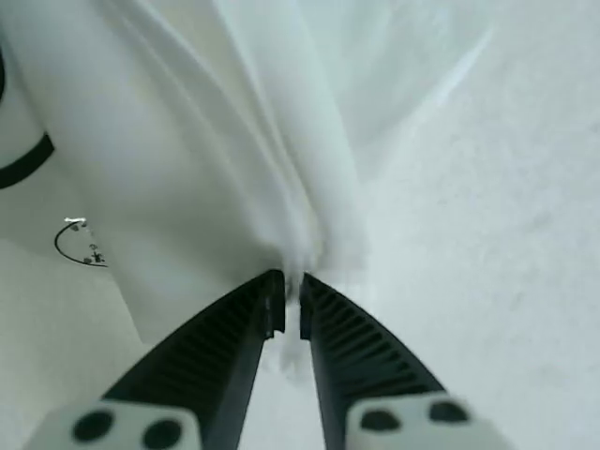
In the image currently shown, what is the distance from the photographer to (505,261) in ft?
0.496

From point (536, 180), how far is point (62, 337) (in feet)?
0.596

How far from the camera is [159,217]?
0.466 feet

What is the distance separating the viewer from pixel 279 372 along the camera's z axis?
0.559 ft

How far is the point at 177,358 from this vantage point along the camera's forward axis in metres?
0.094

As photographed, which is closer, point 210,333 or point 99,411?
point 99,411

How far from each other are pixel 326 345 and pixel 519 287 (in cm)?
9.1

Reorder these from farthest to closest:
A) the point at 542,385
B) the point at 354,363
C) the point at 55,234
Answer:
the point at 542,385
the point at 55,234
the point at 354,363

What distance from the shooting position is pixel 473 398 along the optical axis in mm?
177

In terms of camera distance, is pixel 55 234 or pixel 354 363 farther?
pixel 55 234

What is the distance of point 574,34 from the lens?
0.397 ft

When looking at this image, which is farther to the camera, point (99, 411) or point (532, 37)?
point (532, 37)

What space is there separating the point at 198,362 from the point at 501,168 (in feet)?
0.356

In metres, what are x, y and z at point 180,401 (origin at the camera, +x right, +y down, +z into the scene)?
(-0.025, 0.034, 0.082)

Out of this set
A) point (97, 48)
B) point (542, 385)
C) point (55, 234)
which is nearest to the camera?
point (97, 48)

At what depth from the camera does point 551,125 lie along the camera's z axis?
13.1cm

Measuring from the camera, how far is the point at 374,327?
10.7 centimetres

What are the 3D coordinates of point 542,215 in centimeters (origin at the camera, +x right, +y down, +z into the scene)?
(7.9, -0.3, 14.4)

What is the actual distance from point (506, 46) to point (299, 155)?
0.068 m

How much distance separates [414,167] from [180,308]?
0.096 metres

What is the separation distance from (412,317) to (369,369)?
7.4 centimetres

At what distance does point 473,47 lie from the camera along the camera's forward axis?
0.122 meters

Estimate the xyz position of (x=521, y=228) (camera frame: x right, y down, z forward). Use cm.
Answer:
(7.3, 0.1, 14.6)
